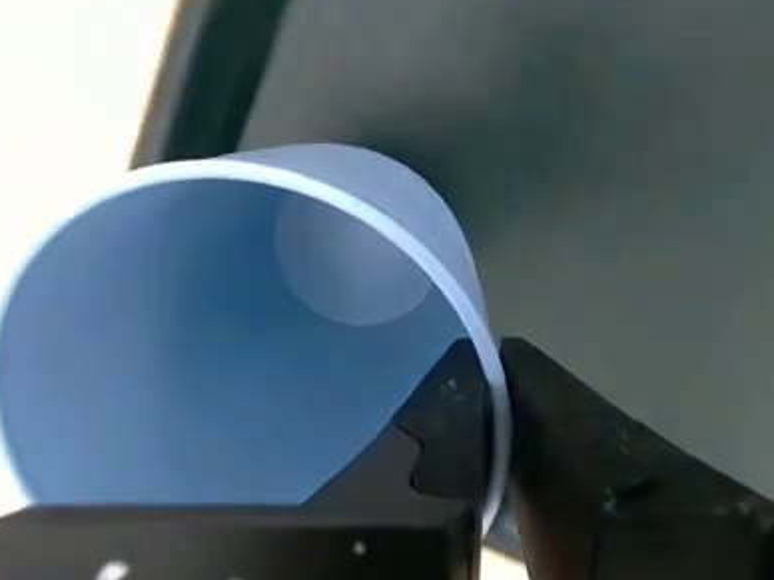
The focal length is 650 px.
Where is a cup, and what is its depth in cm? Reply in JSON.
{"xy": [236, 311], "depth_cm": 15.8}
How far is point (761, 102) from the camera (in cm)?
17.6
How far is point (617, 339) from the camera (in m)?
0.204
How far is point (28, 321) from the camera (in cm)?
10.0
